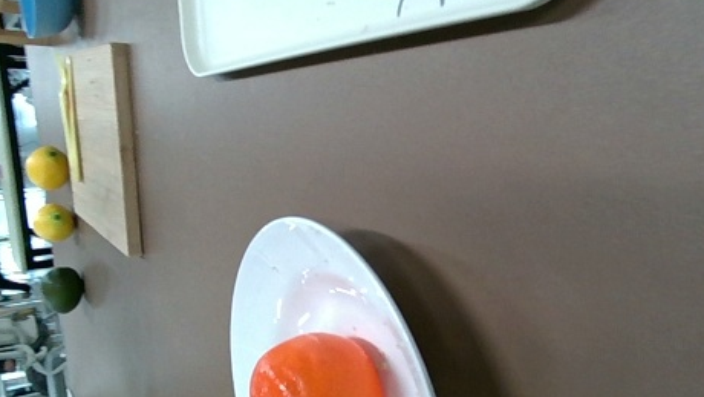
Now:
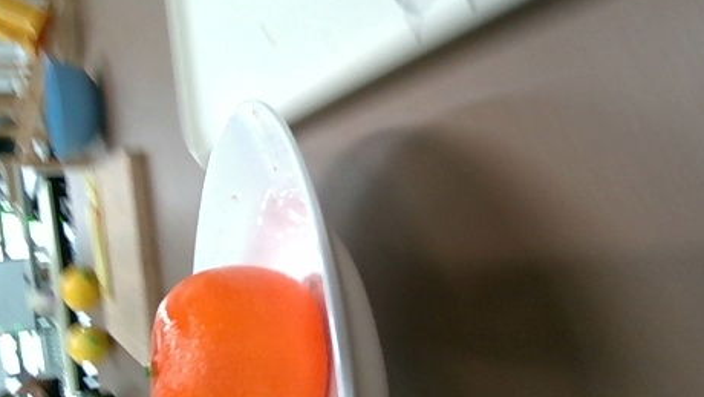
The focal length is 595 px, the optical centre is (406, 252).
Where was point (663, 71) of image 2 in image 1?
[559, 87]
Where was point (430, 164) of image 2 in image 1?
[399, 116]
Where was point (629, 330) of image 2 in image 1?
[519, 252]
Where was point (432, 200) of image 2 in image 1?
[398, 142]
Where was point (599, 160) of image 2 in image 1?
[514, 137]
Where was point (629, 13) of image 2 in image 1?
[545, 42]
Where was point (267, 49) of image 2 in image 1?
out of view
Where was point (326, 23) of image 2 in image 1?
out of view
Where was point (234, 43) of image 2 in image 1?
out of view
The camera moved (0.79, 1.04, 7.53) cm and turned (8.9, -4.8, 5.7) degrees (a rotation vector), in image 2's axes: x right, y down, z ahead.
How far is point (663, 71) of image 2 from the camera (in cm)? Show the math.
In image 1: (559, 87)
Lens distortion: small
Corrected for the turn = (559, 87) rotated by (-8.9, 4.8, -5.7) degrees = (595, 164)
Shift in y = 164 - 71 = 93 px
Pixels from centre = 164 - 252 = -88 px
Depth = (focal length · move down - pixels from centre · move ahead) / shift = (595 · 1.04 - (-88) · 7.53) / 93 = (618.8 - (-662.64)) / 93 = 1281.44 / 93 = 13.8 cm
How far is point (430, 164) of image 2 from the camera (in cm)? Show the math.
In image 1: (399, 116)
Lens distortion: small
Corrected for the turn = (399, 116) rotated by (-8.9, 4.8, -5.7) degrees = (440, 209)
Shift in y = 209 - 164 = 45 px
Pixels from centre = 209 - 252 = -43 px
Depth = (focal length · move down - pixels from centre · move ahead) / shift = (595 · 1.04 - (-43) · 7.53) / 45 = (618.8 - (-323.79)) / 45 = 942.59 / 45 = 20.9 cm
